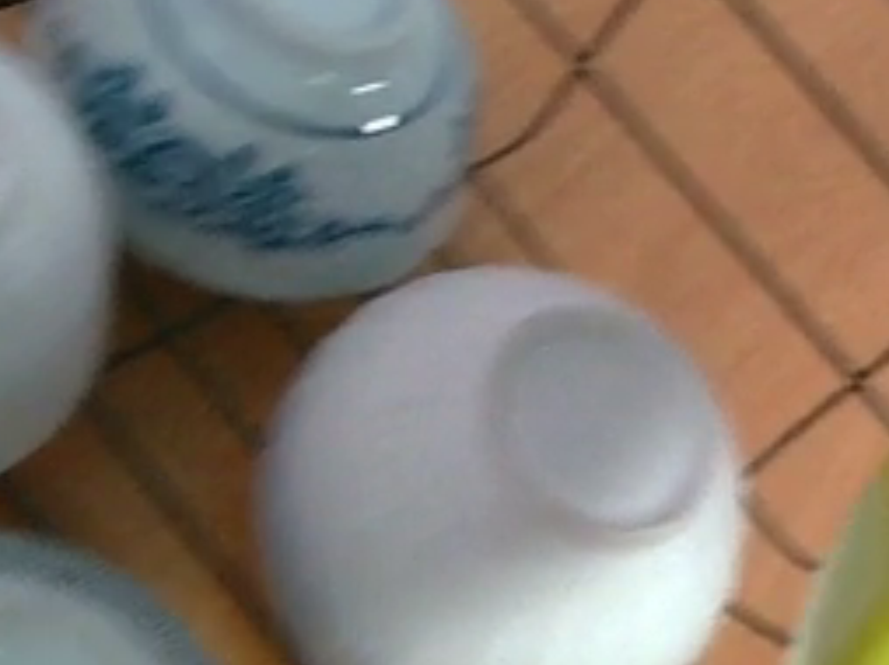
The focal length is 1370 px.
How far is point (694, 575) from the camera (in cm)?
30.5
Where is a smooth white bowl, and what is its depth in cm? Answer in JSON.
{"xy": [502, 516], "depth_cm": 27.6}
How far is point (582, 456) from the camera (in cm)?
28.4
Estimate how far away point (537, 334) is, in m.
0.29
